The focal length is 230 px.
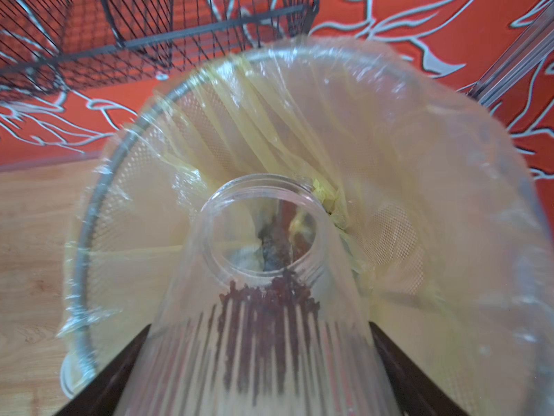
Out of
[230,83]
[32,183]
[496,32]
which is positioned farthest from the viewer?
[32,183]

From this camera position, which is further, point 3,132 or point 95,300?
point 3,132

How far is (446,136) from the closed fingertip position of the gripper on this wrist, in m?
0.119

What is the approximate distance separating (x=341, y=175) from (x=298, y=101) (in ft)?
0.316

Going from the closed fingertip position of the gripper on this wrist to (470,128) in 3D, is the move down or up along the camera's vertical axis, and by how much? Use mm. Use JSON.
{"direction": "up", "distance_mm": 83}

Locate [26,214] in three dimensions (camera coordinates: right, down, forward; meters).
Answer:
(-0.539, 0.014, 0.463)

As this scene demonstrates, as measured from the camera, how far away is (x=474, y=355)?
110mm

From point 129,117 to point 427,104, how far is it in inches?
19.57

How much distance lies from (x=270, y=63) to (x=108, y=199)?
0.471 ft

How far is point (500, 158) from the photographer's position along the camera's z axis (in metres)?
0.108

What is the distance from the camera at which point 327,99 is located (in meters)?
0.174

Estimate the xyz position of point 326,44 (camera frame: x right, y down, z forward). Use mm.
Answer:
(31, -97, 148)

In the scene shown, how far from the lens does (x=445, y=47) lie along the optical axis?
1.250 ft

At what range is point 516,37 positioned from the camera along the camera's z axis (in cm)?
38.6

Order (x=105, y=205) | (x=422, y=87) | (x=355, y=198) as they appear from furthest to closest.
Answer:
(x=355, y=198), (x=105, y=205), (x=422, y=87)

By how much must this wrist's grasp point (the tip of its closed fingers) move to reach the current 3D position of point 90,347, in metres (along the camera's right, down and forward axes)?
(-0.097, 0.023, 0.027)

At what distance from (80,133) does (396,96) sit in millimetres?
585

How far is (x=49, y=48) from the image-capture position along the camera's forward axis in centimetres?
29.3

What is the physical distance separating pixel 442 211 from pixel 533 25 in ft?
1.490

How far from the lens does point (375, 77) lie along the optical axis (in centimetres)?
13.7

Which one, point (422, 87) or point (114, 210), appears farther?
point (114, 210)

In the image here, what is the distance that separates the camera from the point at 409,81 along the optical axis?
0.414 feet

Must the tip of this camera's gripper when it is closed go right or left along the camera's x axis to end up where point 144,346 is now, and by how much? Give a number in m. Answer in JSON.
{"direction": "left", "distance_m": 0.036}

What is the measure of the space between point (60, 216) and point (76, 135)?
0.533 feet

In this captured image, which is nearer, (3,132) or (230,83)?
(230,83)

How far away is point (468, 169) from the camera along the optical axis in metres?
0.111

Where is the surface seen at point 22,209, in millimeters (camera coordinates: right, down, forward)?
(-555, 3, 468)
